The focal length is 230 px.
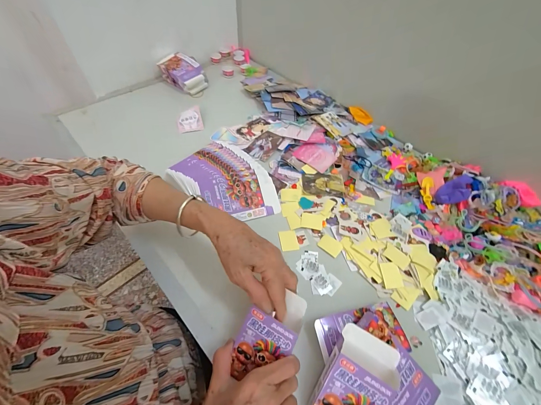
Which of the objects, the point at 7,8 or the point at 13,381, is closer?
the point at 13,381

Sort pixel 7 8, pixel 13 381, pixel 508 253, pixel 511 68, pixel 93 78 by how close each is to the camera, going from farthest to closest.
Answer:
1. pixel 93 78
2. pixel 7 8
3. pixel 511 68
4. pixel 508 253
5. pixel 13 381

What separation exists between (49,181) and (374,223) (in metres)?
0.465

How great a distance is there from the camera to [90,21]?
0.634 metres

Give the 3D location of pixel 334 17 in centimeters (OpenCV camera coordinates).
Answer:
(11.4, -33.2, 41.6)

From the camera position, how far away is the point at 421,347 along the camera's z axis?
332mm

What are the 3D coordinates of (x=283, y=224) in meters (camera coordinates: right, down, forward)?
(0.025, 0.042, 0.439)

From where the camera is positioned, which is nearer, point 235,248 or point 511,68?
point 235,248

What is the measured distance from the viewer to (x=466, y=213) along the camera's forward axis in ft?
1.452

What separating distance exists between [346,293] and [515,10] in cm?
60.1

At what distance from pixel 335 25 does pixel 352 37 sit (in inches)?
2.11

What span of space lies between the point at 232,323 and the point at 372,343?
18.8 centimetres

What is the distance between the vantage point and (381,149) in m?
0.571

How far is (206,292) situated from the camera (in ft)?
1.216

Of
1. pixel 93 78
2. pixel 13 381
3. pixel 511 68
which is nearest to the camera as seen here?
pixel 13 381

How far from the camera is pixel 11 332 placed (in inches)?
6.22

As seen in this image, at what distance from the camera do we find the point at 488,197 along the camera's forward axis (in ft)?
1.425

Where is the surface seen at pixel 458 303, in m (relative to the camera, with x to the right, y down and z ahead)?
(0.288, 0.155, 0.355)

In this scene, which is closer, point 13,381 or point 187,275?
point 13,381

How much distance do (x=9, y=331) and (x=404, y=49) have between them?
2.421 feet

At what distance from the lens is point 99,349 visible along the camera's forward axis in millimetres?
216

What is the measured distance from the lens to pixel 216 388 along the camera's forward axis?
24.5 centimetres

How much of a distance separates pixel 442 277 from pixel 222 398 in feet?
1.202
